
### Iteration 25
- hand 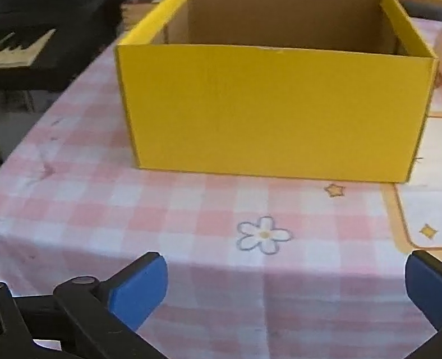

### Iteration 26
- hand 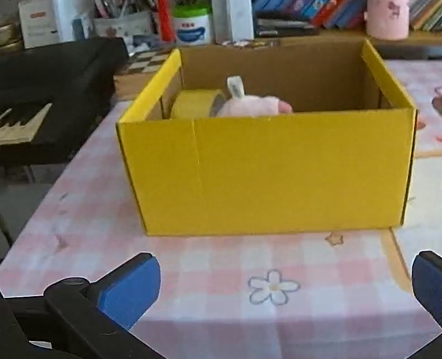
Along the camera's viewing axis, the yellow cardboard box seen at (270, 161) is 0.320 m out.
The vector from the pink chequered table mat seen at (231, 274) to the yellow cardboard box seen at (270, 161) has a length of 0.095 m.
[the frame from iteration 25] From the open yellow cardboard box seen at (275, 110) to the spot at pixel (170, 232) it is 0.117 m.
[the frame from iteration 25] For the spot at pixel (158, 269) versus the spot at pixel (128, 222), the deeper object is the spot at pixel (128, 222).
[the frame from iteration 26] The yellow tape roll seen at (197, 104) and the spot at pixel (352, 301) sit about 0.253 m from each other.
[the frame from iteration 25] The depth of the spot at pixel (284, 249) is 0.286 m.
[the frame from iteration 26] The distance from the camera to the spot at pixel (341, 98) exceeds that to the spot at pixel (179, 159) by 0.163 m.
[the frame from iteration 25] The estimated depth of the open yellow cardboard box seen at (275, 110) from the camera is 0.299 m.
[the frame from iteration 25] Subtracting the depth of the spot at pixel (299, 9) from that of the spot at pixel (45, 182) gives -0.084 m.
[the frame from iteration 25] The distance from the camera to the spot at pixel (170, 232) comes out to 0.304 m.
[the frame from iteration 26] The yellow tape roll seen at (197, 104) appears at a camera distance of 0.435 m.
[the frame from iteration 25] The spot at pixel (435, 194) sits 0.315 m from the camera.
